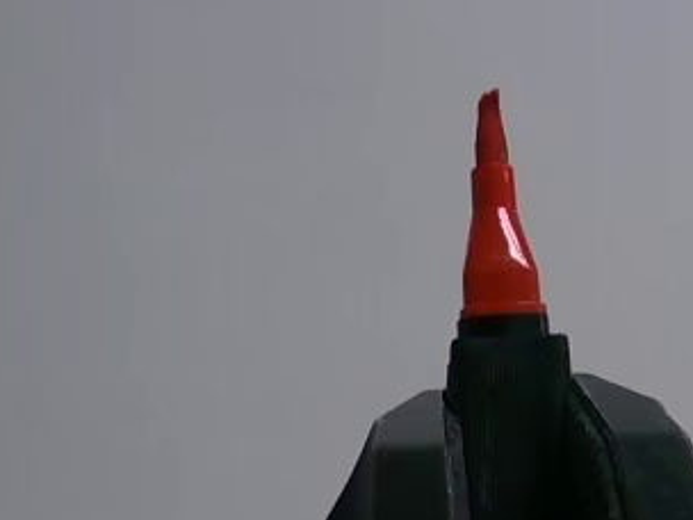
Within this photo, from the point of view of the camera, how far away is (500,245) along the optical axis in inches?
3.80

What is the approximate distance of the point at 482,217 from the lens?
0.100m

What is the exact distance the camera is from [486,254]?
96 millimetres

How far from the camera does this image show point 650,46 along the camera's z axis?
745mm

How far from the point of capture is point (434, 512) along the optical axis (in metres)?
0.068

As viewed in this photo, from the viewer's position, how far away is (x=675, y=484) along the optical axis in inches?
2.68

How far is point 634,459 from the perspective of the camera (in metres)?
0.071

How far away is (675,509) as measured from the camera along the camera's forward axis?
0.215 ft
